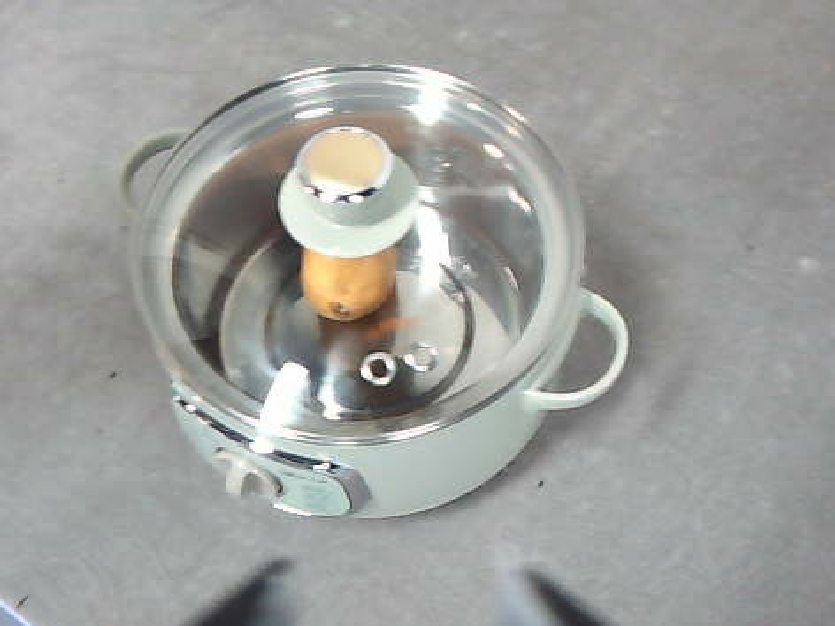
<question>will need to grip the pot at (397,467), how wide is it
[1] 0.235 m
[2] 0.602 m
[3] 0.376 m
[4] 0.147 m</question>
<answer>1</answer>
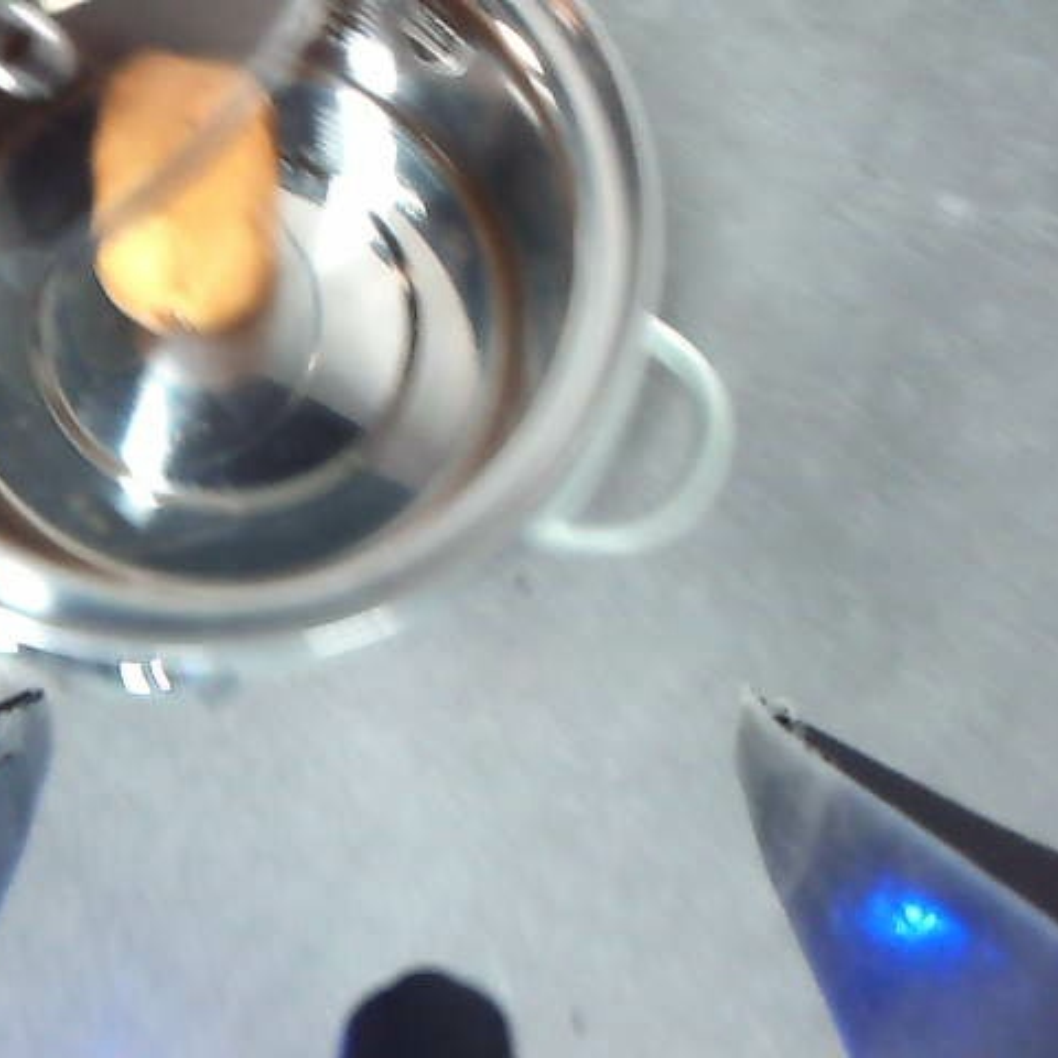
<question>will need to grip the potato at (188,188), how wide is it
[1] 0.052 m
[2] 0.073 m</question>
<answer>1</answer>
